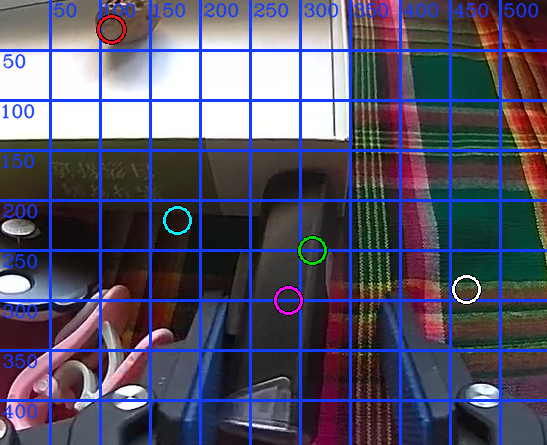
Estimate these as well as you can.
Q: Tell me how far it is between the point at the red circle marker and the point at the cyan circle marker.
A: 3.9 inches
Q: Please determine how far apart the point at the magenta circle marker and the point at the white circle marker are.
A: 2.3 inches
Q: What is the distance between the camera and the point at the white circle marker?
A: 5.1 inches
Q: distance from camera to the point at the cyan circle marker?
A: 5.9 inches
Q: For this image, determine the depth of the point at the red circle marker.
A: 7.4 inches
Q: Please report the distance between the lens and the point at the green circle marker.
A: 4.3 inches
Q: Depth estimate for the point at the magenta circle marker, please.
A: 4.1 inches
